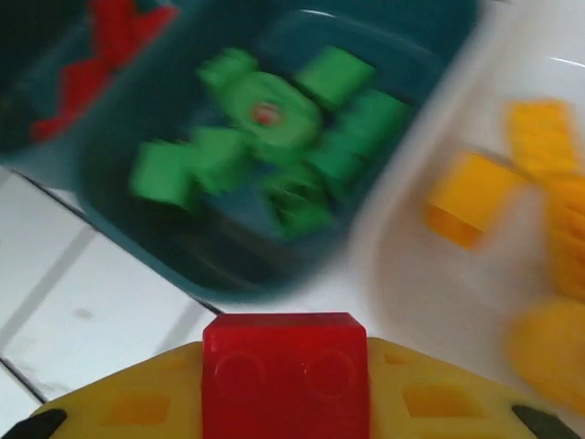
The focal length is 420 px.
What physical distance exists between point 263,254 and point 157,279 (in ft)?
0.230

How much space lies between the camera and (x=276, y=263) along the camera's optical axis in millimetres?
253

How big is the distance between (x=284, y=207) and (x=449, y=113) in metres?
0.101

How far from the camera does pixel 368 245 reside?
0.611 ft

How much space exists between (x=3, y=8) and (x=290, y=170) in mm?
269

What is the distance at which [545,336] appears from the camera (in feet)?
0.628

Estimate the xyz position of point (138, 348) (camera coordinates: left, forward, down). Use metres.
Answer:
(0.092, 0.247, 0.078)

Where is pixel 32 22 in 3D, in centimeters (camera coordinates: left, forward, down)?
(21.6, 33.1, -16.4)

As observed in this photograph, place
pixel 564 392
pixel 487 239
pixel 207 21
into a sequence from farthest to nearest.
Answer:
pixel 207 21 > pixel 487 239 > pixel 564 392

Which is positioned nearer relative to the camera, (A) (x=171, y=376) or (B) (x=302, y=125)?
(A) (x=171, y=376)

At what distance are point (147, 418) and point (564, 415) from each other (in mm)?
210

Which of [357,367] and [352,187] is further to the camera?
[352,187]

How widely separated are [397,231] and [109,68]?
0.247 meters

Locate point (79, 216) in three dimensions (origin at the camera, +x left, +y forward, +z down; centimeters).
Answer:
(15.2, 29.0, -0.2)

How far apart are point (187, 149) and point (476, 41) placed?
17.3cm

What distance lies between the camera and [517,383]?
0.212m

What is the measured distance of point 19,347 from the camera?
0.257m

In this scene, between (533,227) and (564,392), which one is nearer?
(564,392)

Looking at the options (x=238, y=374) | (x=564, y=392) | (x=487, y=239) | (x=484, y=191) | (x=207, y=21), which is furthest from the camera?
(x=207, y=21)

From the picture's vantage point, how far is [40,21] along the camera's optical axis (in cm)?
33.6

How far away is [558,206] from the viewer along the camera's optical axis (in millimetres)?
224

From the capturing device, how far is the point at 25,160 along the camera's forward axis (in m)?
0.235

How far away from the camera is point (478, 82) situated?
0.278 m
